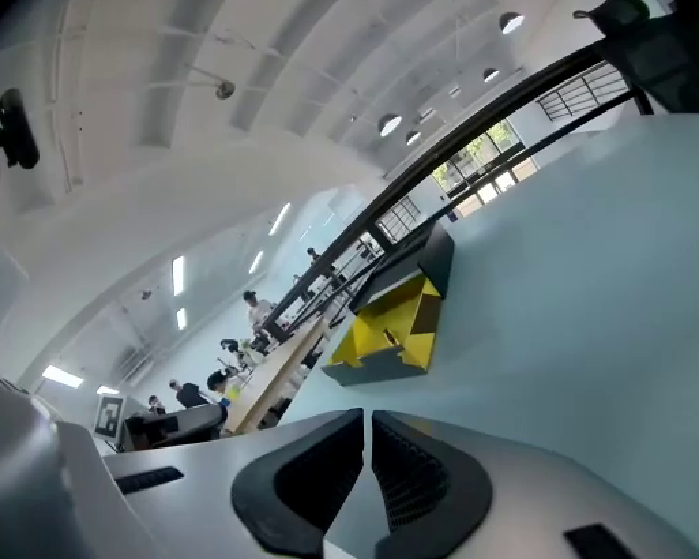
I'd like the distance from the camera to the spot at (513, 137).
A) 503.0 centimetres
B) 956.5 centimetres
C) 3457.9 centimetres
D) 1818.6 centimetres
A)
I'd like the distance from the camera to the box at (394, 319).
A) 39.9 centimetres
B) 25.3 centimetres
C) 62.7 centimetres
A)
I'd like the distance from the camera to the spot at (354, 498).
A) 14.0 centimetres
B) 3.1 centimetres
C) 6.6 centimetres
A)
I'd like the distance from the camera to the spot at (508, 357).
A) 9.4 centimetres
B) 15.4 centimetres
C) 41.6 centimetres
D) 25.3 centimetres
B)
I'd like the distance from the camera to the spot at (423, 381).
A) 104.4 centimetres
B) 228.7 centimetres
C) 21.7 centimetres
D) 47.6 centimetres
C)
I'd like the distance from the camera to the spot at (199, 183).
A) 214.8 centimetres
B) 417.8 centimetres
A)
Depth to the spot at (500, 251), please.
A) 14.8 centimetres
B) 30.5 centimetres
B)
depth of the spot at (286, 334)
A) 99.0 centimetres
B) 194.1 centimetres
B)
